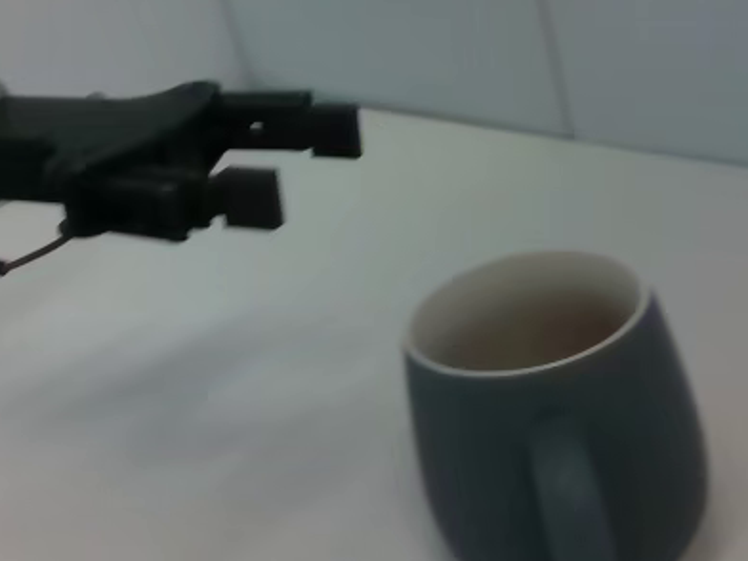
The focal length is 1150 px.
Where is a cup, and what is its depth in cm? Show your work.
Position in the image: (560, 447)
Endpoints: (421, 465), (694, 411)
Apparent size = sqrt((694 - 421)**2 + (465 - 411)**2) = 278 px
True size ~ 8.7 cm
Distance = focal length * true size / apparent size = 1150 * 8.7 / 278 = 36.0 cm
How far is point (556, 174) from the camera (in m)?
0.68
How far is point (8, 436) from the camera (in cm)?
57.3
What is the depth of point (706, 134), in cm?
62.9
